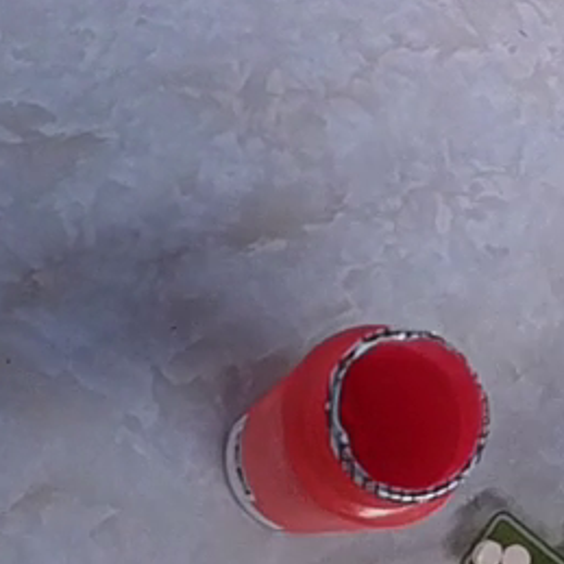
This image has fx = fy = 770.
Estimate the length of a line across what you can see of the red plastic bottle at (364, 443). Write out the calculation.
True size ≈ 4.9 cm
Edges: (291, 370), (431, 510)
Size in the image = sqrt((431 - 291)^2 + (510 - 370)^2) = 198 px
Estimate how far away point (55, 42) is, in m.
0.309
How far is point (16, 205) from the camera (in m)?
0.283
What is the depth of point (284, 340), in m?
0.284
